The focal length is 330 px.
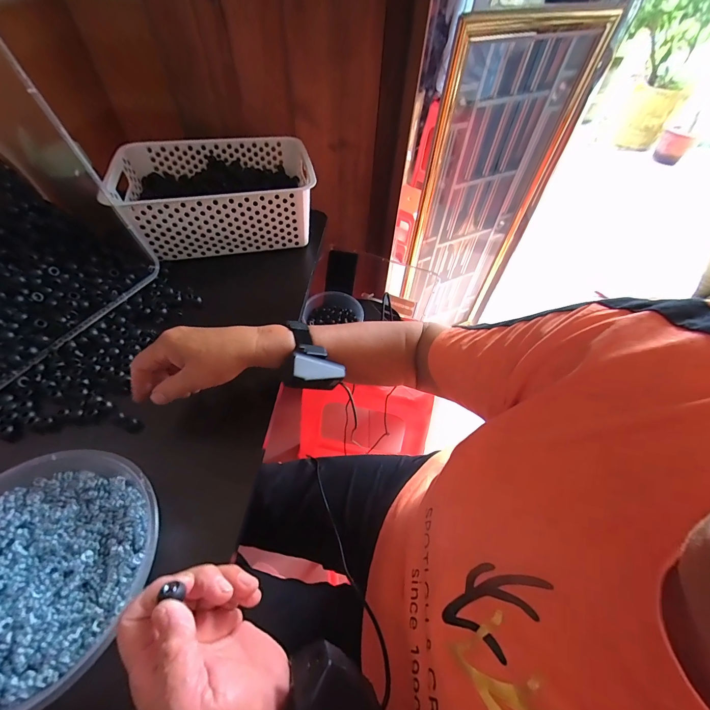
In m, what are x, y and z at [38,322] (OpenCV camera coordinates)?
(-0.396, -0.041, 0.408)

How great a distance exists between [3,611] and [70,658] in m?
0.07

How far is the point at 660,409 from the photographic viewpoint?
6.75 inches

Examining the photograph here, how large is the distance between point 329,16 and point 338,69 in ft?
0.23

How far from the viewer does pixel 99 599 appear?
26.8 centimetres

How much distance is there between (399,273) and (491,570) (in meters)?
0.69

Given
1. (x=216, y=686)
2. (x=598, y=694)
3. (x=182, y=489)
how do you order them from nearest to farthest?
(x=598, y=694)
(x=216, y=686)
(x=182, y=489)

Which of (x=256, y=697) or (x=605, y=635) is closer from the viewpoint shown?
(x=605, y=635)

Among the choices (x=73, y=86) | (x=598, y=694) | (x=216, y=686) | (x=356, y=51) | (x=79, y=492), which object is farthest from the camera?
(x=73, y=86)

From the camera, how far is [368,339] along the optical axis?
38.6cm

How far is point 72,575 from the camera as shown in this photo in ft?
0.91

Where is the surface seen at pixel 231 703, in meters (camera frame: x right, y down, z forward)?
(-0.067, 0.190, 0.178)

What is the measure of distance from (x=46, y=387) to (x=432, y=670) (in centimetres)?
48.5

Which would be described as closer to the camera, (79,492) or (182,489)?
(79,492)

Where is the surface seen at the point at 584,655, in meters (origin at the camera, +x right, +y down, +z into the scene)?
(0.116, 0.151, 0.164)

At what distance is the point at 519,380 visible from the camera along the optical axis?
250 mm

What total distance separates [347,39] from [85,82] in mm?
605

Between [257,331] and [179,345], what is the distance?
0.08 metres

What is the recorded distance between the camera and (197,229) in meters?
0.51

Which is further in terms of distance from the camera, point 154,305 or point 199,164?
point 199,164

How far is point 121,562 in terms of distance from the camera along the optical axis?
0.940ft

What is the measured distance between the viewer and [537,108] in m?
0.68

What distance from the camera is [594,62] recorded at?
673mm
